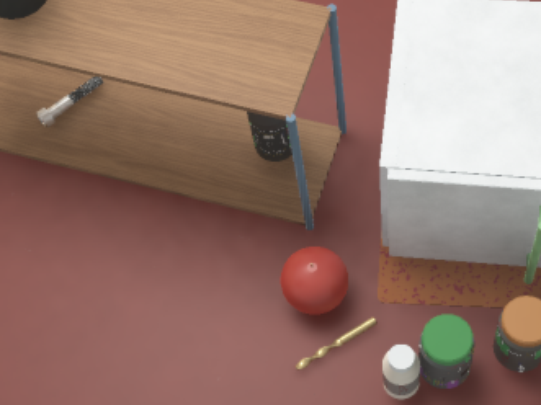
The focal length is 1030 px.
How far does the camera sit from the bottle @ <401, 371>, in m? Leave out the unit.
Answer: 1.15
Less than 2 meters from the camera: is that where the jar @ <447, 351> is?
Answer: yes
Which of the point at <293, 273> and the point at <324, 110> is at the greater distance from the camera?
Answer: point at <324, 110>
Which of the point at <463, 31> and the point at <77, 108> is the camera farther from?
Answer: point at <77, 108>
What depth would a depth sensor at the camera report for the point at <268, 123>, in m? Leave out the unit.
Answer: 1.30
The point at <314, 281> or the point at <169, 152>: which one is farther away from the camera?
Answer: point at <169, 152>
